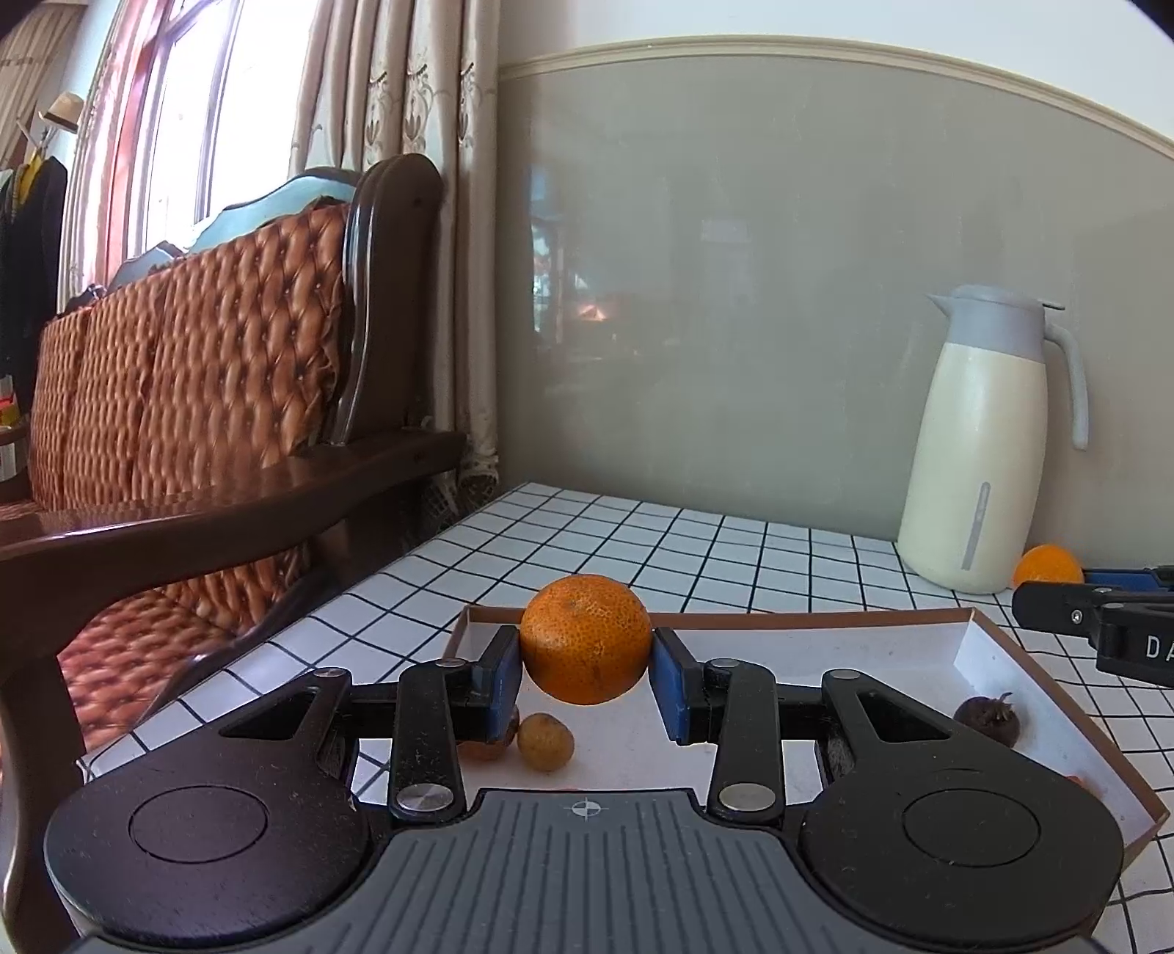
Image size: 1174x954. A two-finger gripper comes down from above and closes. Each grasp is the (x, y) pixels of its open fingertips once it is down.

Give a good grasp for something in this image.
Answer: [[501, 780], [580, 732]]

